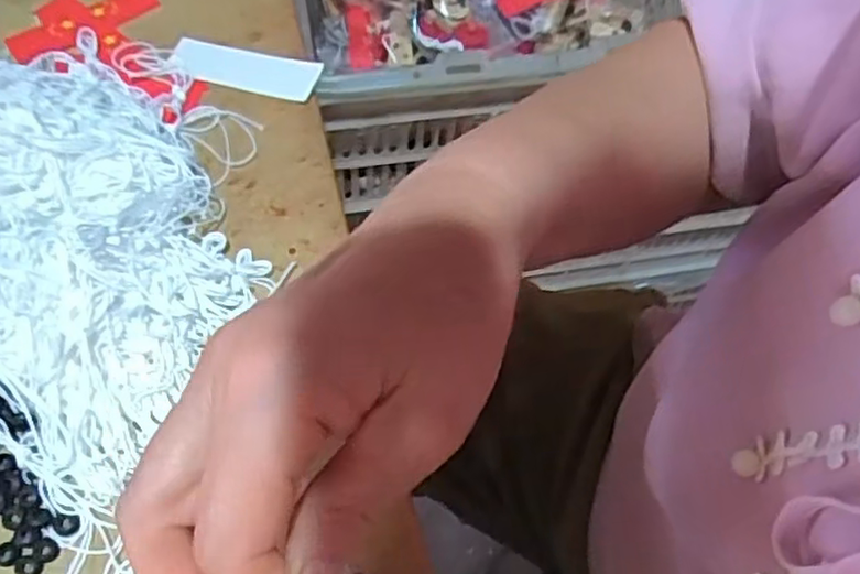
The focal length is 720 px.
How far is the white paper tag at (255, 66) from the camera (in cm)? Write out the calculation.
Endpoints: (170, 56), (317, 84)
Physical span ≈ 8.2 cm
Apparent span = √((317 − 170)² + (84 − 56)²) = 150 px
Depth = focal length × physical span / apparent span = 720 × 8.2 / 150 = 39.4 cm
